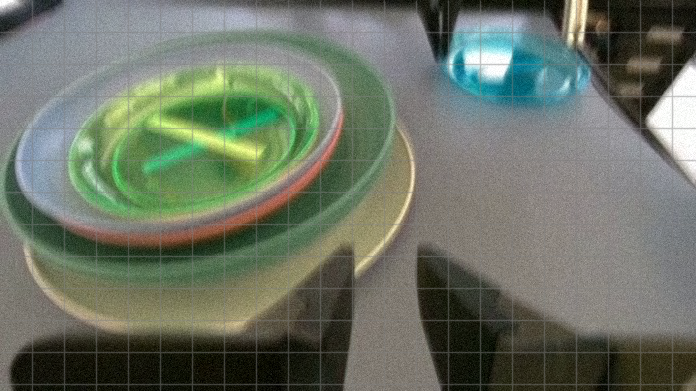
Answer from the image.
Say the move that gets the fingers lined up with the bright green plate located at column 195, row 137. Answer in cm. 11.8 left and 1.3 up
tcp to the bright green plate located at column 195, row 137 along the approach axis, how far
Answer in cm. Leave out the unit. 14.4
